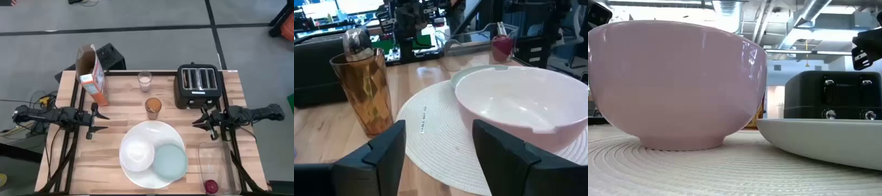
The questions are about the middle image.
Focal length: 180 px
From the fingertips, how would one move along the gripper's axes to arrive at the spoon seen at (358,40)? Left 0.109 metres, then up 0.041 metres, then forward 0.192 metres.
